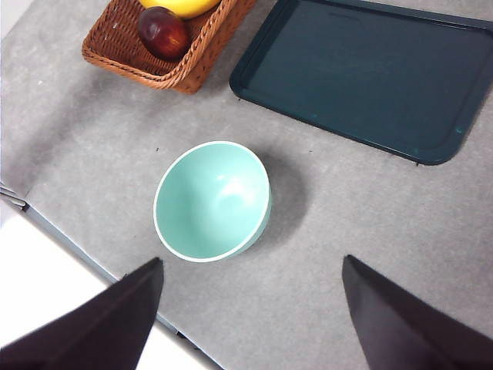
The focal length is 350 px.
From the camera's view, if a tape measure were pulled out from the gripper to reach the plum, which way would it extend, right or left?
Left.
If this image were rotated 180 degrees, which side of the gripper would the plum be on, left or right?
Right.
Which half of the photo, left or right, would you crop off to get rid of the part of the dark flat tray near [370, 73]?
Right.
